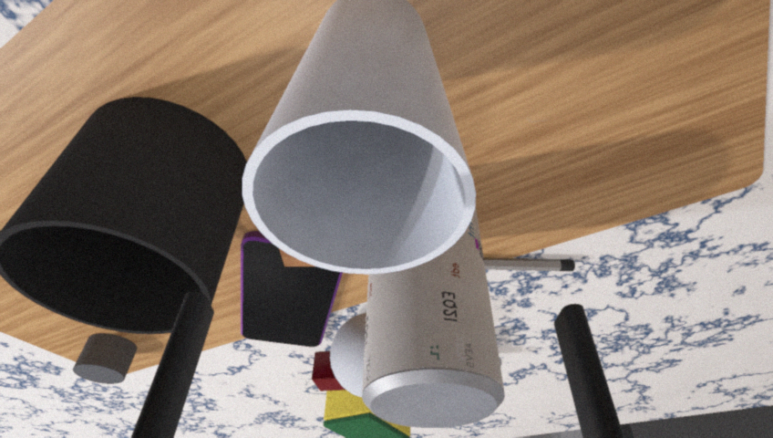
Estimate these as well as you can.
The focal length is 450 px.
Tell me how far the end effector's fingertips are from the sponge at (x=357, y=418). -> 38.4 centimetres.
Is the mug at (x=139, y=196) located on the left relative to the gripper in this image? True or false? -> True.
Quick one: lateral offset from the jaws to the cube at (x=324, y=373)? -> 6.0 centimetres left.
